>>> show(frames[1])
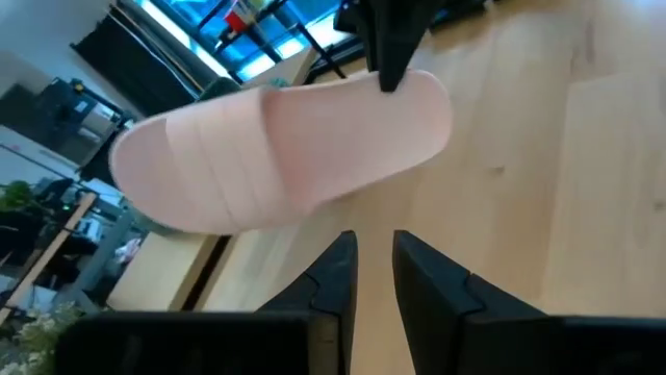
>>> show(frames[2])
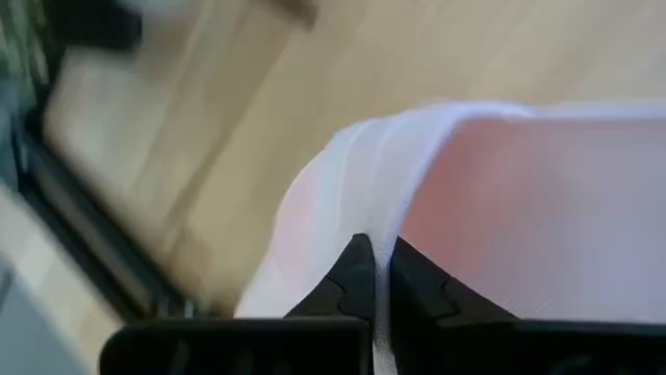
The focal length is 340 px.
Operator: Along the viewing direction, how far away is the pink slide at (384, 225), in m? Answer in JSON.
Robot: {"value_m": 0.100}
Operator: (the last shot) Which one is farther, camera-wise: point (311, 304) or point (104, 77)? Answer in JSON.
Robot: {"value": "point (104, 77)"}
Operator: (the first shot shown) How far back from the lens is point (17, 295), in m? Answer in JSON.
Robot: {"value_m": 2.571}
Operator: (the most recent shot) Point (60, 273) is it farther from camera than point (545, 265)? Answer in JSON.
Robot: {"value": true}
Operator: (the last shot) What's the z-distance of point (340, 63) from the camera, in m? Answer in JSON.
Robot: {"value_m": 0.255}
